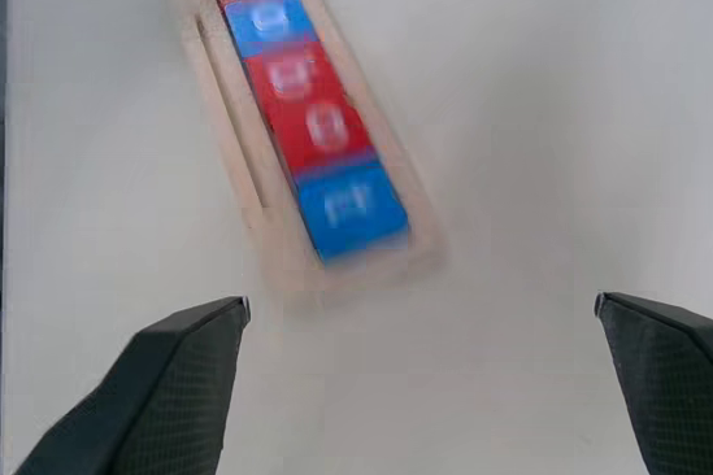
Input: How wide should I open the fingers to get around the red block at (320, 130)?
Output: About 32 millimeters
Input: Let's figure out how wide the blue block at (351, 208) is.
Output: About 34 millimeters
Input: Say how far the red block at (320, 130) is from the blue block at (351, 208).
Output: About 37 millimeters
